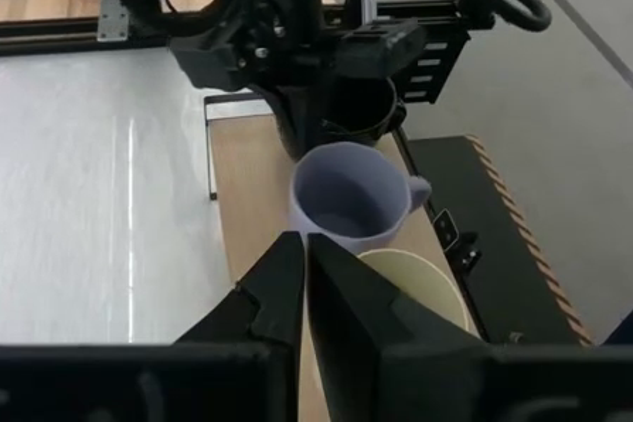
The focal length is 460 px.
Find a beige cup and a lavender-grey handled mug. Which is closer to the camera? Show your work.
Beige cup: at (418, 278), depth ≈ 28.9 cm
Lavender-grey handled mug: at (354, 194), depth ≈ 37.3 cm
Depths: 28.9 < 37.3
Closer: beige cup
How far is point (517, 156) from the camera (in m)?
1.645
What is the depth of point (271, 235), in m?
0.418
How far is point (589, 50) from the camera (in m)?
2.031
